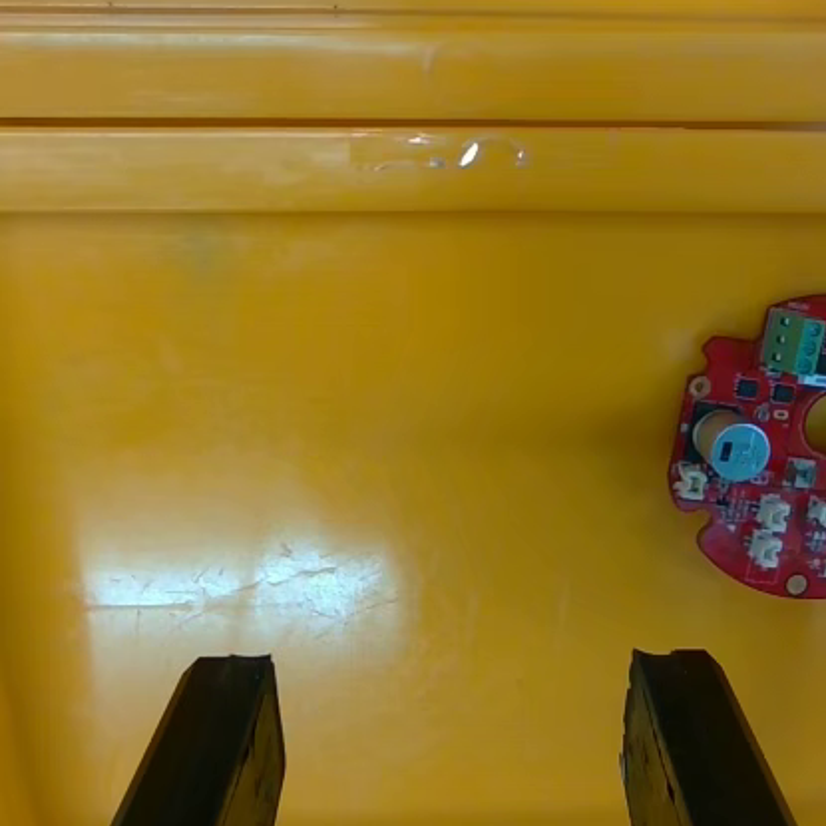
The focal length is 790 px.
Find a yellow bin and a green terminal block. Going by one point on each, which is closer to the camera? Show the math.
Yellow bin: at (373, 194), depth ~ 14.2 cm
Green terminal block: at (797, 343), depth ~ 21.6 cm
Comparison: 14.2 < 21.6
Closer: yellow bin
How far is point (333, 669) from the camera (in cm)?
25.5
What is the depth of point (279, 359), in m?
0.22
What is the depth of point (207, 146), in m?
0.14
